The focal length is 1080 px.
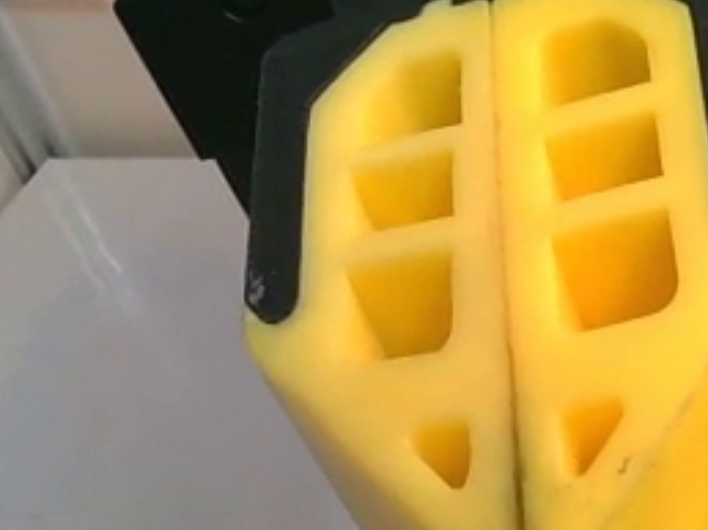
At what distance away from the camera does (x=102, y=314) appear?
0.773 m

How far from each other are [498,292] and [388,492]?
0.062 ft

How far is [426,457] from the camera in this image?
0.288 ft

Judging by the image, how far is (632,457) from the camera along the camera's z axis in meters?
0.077

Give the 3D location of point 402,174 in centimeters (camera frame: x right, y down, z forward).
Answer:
(0.5, -0.8, 10.4)

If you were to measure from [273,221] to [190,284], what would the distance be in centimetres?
67.5

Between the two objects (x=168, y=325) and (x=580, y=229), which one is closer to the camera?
(x=580, y=229)

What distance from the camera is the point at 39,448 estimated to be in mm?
682

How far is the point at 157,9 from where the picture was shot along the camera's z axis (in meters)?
0.141

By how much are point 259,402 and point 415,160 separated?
568 millimetres

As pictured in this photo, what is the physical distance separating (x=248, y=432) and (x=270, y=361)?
1.824 feet

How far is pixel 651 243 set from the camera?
89 millimetres

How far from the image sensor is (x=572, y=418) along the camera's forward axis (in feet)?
0.267

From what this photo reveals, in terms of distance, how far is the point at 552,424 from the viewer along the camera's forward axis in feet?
0.266

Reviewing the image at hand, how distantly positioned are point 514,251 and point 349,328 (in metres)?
0.016

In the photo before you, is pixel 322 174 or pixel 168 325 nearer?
pixel 322 174

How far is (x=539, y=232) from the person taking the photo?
91mm

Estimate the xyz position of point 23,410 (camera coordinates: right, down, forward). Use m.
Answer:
(-0.203, 0.093, 0.716)

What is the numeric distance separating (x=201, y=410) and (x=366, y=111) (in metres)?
0.577

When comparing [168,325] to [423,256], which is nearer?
[423,256]

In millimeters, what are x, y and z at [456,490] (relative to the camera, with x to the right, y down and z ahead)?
(8, 17, 83)
